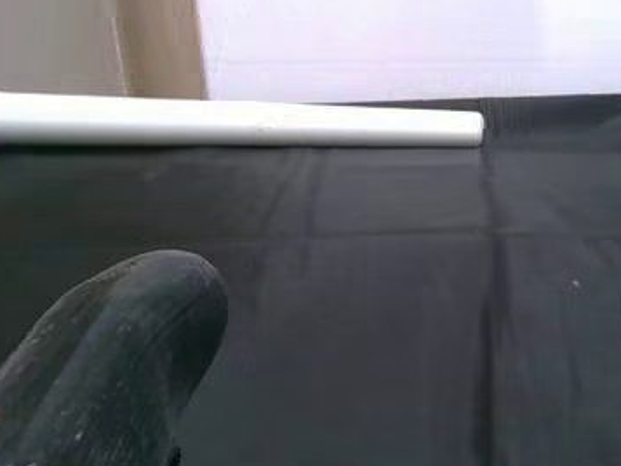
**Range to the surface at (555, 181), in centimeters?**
40.9cm

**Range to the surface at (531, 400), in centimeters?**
21.9cm

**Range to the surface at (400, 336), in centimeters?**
25.7cm

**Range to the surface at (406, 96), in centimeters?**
61.1cm

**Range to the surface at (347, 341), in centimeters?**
25.6cm

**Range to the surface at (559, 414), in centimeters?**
21.2cm

